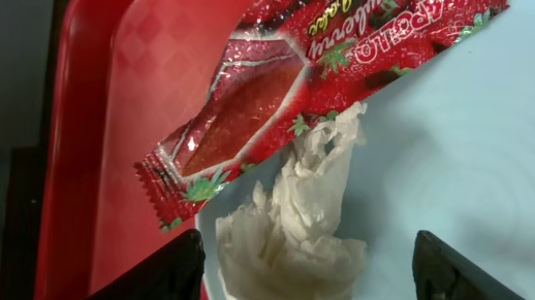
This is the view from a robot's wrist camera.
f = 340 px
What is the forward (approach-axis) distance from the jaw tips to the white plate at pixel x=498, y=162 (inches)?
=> 1.0in
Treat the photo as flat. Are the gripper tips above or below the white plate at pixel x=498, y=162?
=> below
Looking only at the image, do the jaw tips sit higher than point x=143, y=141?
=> no
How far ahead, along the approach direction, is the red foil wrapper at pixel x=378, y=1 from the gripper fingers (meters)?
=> 0.038m
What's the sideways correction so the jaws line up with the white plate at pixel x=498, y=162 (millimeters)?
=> right 64mm
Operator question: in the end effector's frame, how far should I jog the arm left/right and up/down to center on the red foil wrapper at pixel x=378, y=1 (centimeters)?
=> right 2.2cm / up 6.3cm
